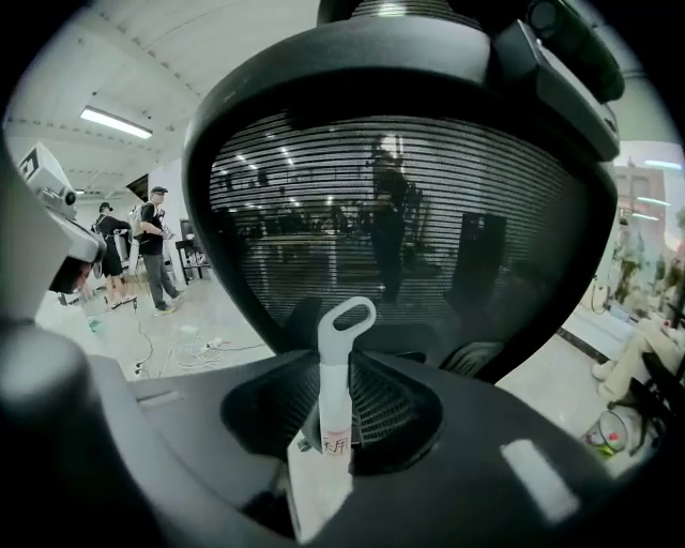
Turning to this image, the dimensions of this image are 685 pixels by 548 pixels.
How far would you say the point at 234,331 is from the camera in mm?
1374

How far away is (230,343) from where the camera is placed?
3.947 ft

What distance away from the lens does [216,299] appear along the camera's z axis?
202.2 centimetres

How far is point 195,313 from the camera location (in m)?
1.621
